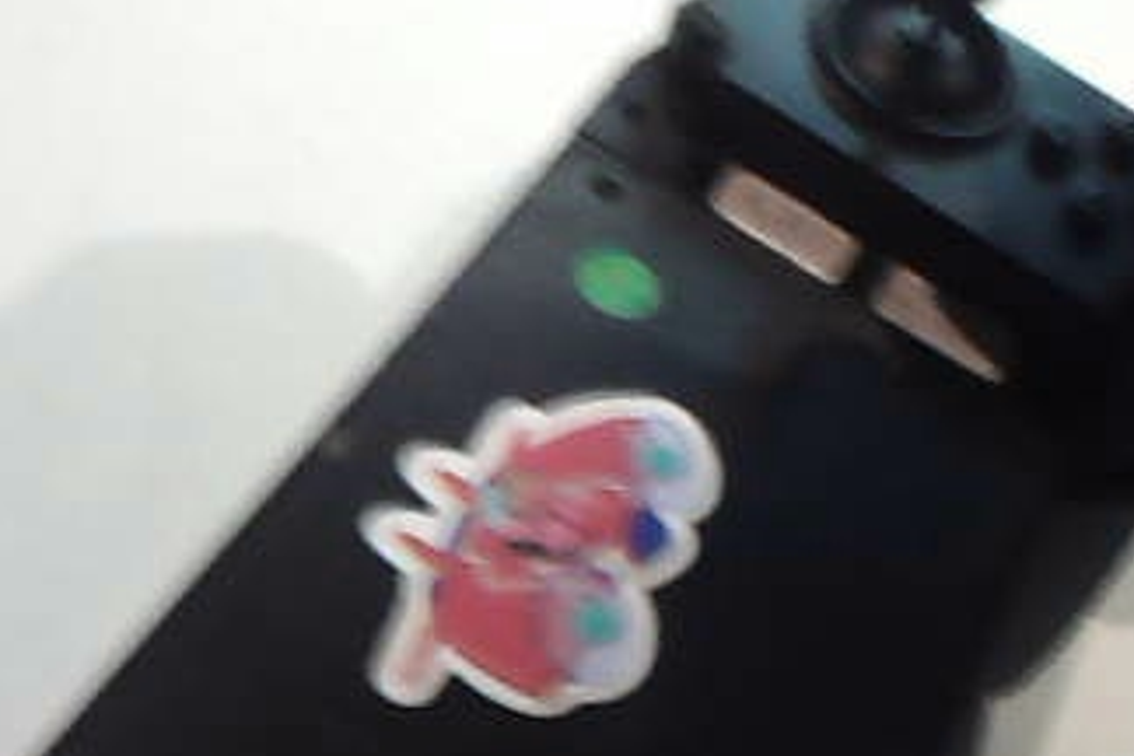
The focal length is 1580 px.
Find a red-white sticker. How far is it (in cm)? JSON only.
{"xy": [544, 551], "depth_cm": 17.7}
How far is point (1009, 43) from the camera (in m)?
0.23
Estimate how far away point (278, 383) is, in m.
0.21
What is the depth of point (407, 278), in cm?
22.5
